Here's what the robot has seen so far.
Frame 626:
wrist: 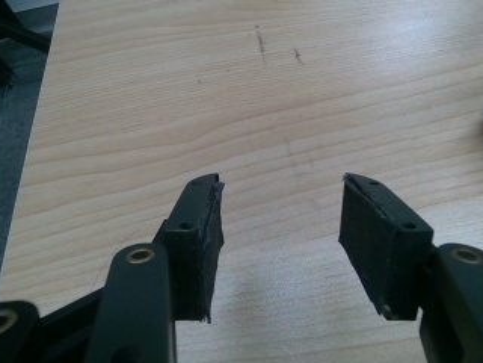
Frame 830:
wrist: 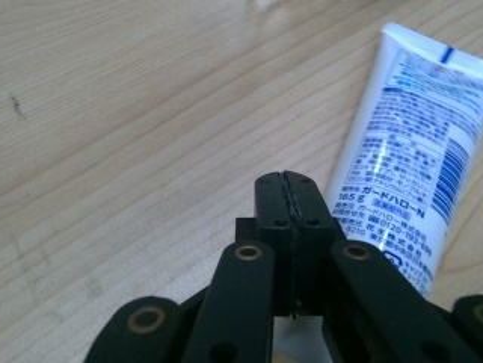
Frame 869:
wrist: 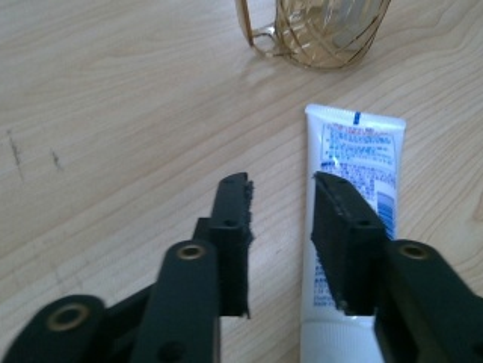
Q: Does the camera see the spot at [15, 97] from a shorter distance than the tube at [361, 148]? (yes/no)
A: no
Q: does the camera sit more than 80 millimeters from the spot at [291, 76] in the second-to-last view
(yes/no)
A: yes
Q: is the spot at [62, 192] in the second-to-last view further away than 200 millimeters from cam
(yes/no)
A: no
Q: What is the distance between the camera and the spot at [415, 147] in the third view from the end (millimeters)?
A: 162 millimeters or so.
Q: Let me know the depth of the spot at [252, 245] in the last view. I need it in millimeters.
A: Approximately 177 millimeters.
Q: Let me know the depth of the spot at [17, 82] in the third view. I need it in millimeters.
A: 232 millimeters from the camera.
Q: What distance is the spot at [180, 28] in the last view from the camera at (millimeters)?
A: About 254 millimeters.
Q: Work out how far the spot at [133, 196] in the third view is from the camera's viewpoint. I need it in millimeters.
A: The depth is 192 millimeters.
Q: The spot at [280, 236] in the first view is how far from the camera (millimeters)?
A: Roughly 148 millimeters.
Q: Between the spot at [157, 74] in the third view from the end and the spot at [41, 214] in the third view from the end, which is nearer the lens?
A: It's the spot at [41, 214] in the third view from the end.
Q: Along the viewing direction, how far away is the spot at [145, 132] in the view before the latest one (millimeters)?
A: Depth: 154 millimeters.
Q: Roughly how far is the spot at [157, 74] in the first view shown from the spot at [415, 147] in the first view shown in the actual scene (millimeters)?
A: roughly 159 millimeters
